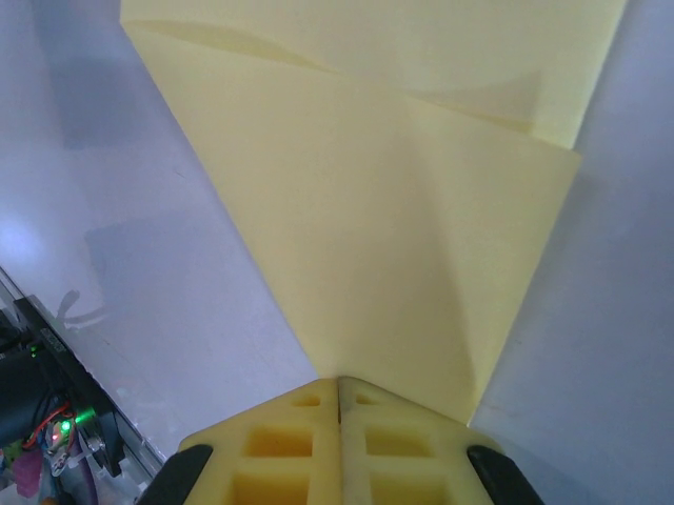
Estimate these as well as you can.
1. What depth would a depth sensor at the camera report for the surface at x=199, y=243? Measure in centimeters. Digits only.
11.9
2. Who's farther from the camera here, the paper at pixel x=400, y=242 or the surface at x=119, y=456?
surface at x=119, y=456
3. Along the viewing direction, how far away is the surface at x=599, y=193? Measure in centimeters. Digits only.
4.9
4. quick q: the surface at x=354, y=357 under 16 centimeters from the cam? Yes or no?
yes
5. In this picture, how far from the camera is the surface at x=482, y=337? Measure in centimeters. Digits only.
6.4
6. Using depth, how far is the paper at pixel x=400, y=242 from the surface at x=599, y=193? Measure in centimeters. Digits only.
3.0
